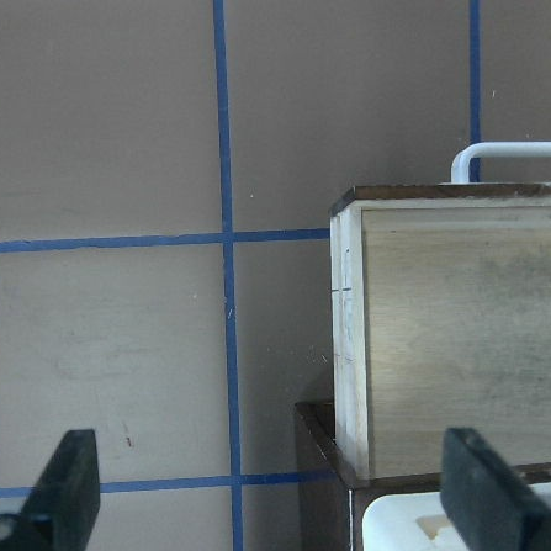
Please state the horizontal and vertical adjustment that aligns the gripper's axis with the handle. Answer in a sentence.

Move the gripper 0.163 meters to the right and 0.088 meters up.

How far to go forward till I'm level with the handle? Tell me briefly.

0.270 meters.

